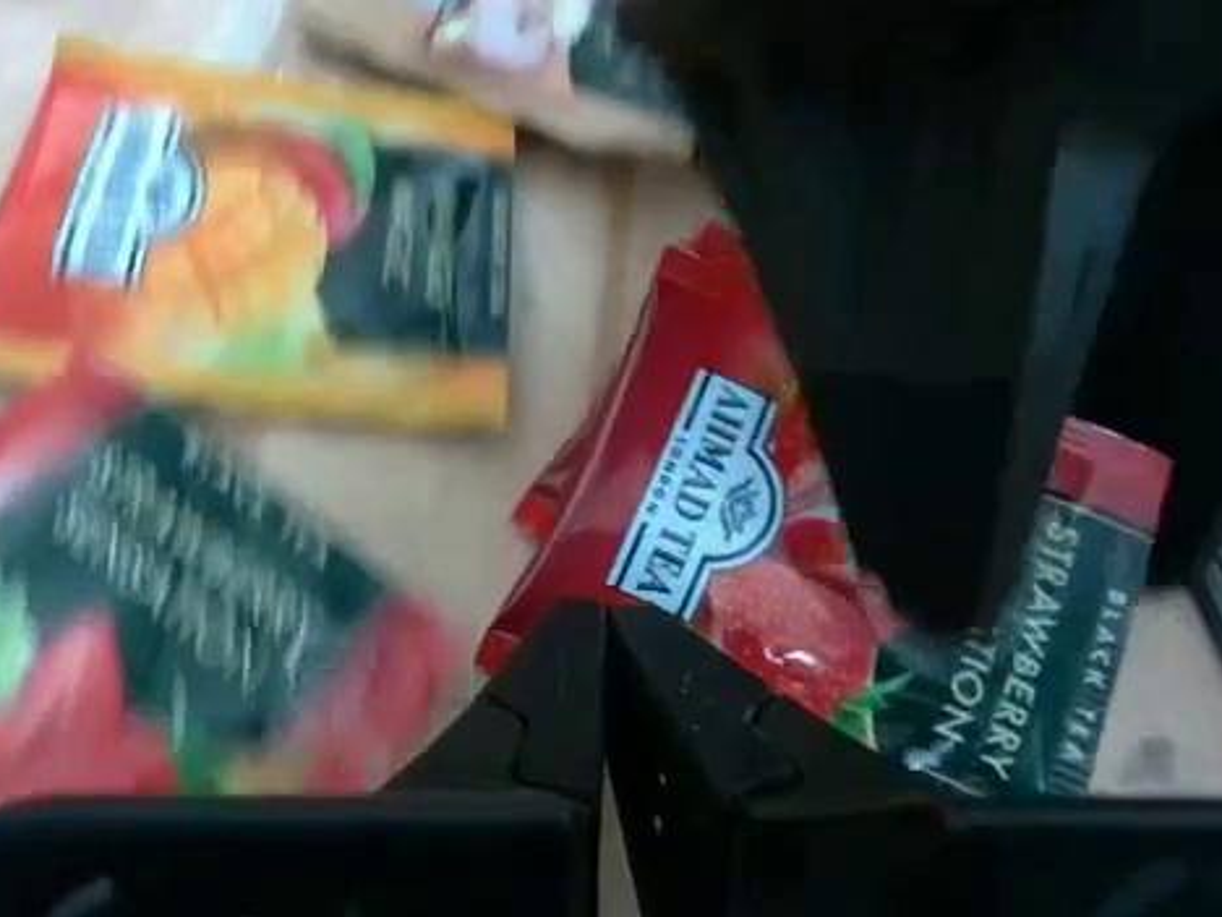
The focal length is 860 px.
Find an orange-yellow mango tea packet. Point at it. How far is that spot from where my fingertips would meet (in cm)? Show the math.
Where the fingertips would meet: pixel (603, 619), depth ≈ 10.9 cm
Orange-yellow mango tea packet: pixel (246, 236), depth ≈ 11.5 cm
Ahead = object depth − fingertip depth = 11.5 − 10.9 = 0.6 cm
Right of the fingertips ≈ -4.8 cm
Down from the fingertips ≈ -5.1 cm
Total distance = √(ahead² + right² + down²) = √(0.6² + (-4.8)² + (-5.1)²) = 7.0 cm
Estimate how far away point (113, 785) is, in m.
0.083
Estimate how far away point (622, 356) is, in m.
0.116
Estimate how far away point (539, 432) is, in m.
0.110
